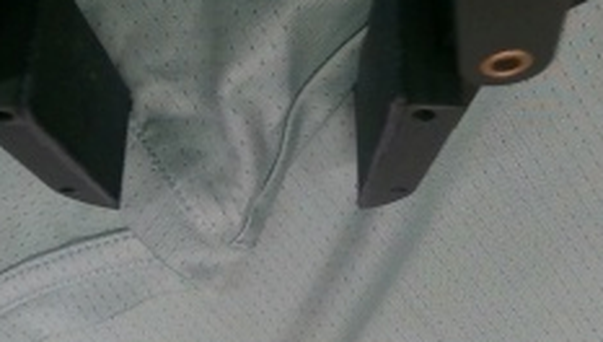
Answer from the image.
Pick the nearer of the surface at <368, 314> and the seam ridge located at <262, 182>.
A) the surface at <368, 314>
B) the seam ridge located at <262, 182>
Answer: B
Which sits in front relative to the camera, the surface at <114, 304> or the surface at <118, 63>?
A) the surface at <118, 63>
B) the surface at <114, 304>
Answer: A
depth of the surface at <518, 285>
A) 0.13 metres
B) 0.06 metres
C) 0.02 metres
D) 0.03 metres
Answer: A
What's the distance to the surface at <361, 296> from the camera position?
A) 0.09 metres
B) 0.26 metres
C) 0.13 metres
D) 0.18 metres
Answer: C
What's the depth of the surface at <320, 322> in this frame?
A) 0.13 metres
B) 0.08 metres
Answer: A
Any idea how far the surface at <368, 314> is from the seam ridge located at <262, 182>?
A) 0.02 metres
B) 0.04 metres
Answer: B
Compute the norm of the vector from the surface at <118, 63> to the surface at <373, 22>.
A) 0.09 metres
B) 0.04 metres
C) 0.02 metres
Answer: B
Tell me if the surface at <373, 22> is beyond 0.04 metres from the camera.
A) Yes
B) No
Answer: A
